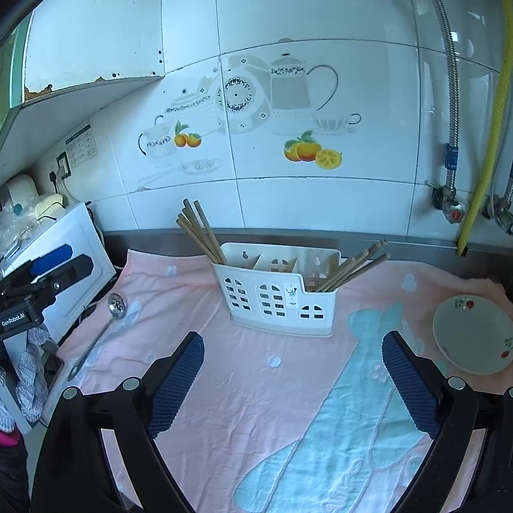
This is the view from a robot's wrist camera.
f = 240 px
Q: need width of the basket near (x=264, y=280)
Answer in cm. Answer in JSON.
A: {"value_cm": 18.5}
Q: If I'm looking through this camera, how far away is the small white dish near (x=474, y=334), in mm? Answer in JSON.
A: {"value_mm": 347}
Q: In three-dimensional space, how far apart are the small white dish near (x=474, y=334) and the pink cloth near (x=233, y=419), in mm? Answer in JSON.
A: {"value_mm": 440}
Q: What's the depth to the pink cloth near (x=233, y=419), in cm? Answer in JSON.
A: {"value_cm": 29.6}
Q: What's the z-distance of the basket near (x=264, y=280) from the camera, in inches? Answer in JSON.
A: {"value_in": 13.6}
